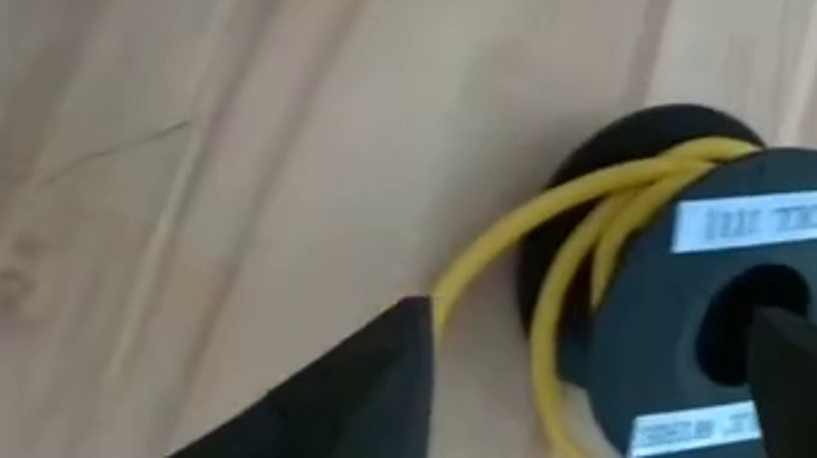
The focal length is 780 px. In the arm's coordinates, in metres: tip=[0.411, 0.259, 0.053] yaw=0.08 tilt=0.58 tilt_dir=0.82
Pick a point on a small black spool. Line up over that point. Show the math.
Small black spool: at (651, 355)
Where the gripper would land: (457, 297)
Error right in the image ≈ 0.023 m
Error up in the image ≈ -0.007 m
Image right, in the arm's axes = (cos(yaw), sin(yaw)) = (cos(0.08), sin(0.08)) = (0.997, 0.080)
Image up, in the arm's axes = (-sin(yaw), cos(yaw)) = (-0.080, 0.997)
Move = error right · image right + error up · image up = 0.023 · (0.997, 0.080) + (-0.007) · (-0.080, 0.997) = (0.023, -0.005) m
New position = tip + move = (0.411, 0.259) + (0.023, -0.005) = (0.434, 0.254) m
Distance to move = √(0.023² + (-0.005)²) = 0.024 m
Lined up to begin with (within 0.02 m)? 0.024 ≥ 0.02, so no
